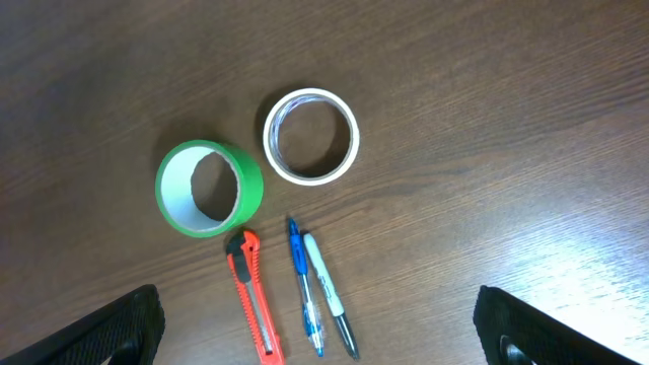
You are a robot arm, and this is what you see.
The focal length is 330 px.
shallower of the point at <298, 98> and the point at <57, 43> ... the point at <298, 98>
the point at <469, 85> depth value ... 30.8 cm
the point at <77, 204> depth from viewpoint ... 38.0 cm
